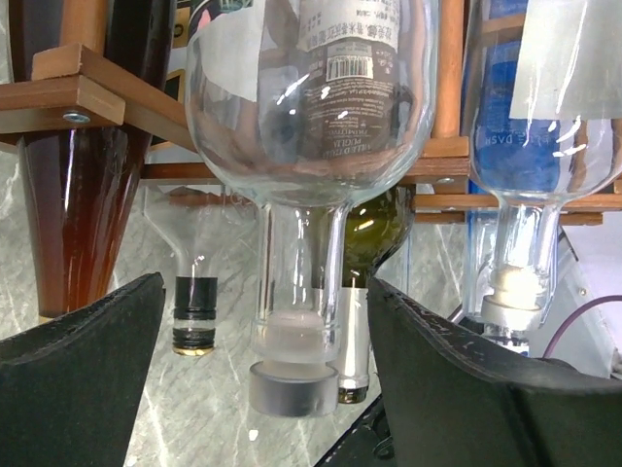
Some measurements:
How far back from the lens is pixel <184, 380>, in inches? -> Pixel <184, 380> sits about 14.0 in away.
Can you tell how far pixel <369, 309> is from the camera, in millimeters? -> Estimated at 143 mm.
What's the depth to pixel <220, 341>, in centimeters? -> Depth: 37.2 cm.
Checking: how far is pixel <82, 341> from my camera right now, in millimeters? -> The camera is 85 mm from pixel <82, 341>.
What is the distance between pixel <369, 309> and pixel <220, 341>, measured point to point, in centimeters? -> ~26.0 cm
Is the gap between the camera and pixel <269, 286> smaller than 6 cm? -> nope
